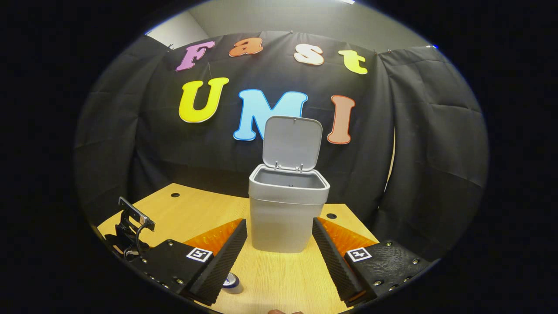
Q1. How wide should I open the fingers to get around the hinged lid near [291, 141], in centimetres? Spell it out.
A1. Nineteen centimetres.

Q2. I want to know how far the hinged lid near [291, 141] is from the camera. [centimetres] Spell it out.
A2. Forty-four centimetres.

